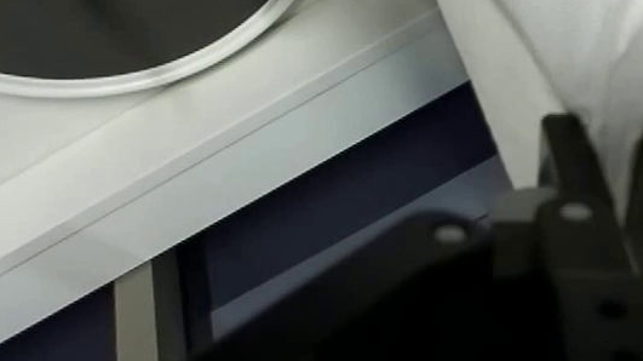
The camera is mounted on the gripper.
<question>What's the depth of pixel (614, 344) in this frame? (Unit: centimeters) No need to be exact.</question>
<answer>About 9 cm.</answer>
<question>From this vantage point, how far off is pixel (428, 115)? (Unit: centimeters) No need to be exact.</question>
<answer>Estimated at 98 cm.</answer>
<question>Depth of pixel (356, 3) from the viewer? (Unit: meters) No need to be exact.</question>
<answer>Depth: 0.84 m.</answer>
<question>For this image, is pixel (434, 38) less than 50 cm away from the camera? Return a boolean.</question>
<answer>false</answer>
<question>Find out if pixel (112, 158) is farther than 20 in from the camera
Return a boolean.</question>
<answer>true</answer>
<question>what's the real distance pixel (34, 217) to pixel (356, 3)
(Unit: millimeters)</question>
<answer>The distance is about 366 mm.</answer>
